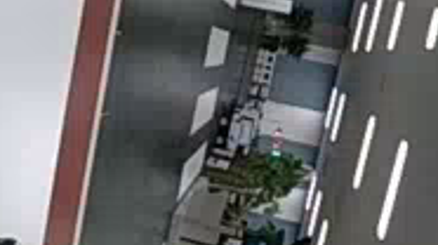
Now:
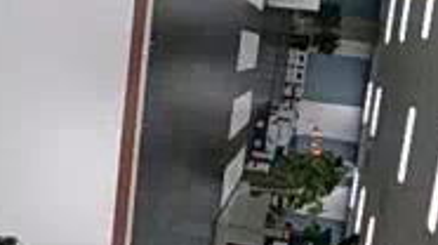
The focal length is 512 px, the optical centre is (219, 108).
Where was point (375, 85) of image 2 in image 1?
[339, 92]
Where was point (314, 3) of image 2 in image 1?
[286, 6]
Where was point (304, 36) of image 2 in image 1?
[275, 38]
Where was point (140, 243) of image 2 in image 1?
[91, 233]
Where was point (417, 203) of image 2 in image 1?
[370, 211]
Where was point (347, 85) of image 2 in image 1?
[312, 90]
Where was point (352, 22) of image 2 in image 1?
[322, 27]
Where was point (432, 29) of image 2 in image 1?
[397, 41]
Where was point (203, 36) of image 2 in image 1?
[172, 29]
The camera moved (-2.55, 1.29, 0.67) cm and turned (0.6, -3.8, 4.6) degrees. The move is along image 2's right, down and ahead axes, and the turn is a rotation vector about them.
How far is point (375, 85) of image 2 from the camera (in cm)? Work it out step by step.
In image 1: (339, 92)
Lens distortion: small
Corrected for the turn = (339, 92) rotated by (-0.6, 3.8, -4.6) degrees = (374, 86)
Disparity in x = 374 - 375 = -1 px, too small to triangulate
Depth by eye ≈ 1201.1 cm
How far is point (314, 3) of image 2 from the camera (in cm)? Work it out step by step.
In image 1: (286, 6)
Lens distortion: small
Corrected for the turn = (286, 6) rotated by (-0.6, 3.8, -4.6) degrees = (312, 4)
Disparity in x = 312 - 314 = -2 px, too small to triangulate
Depth by eye ≈ 882.5 cm
